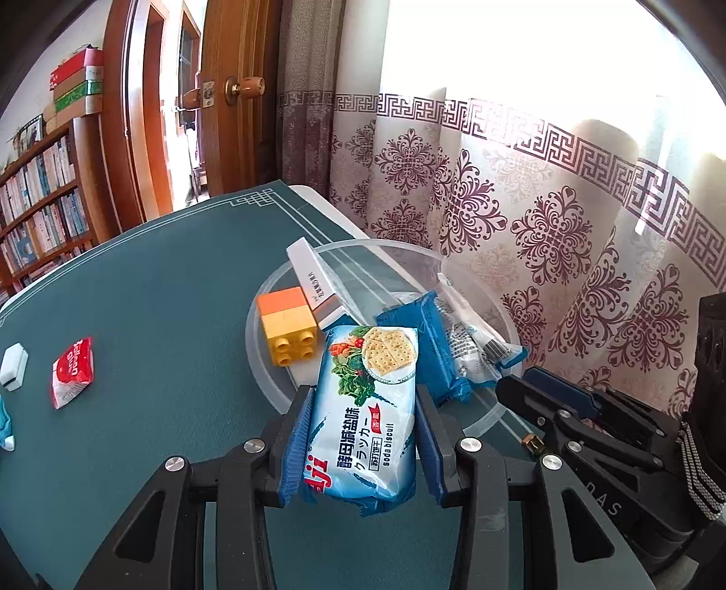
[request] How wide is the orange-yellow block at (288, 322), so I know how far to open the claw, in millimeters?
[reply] Roughly 32 millimeters
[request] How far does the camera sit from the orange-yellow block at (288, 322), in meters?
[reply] Roughly 0.168 meters
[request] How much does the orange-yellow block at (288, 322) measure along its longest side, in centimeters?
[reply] Roughly 4.7 centimeters
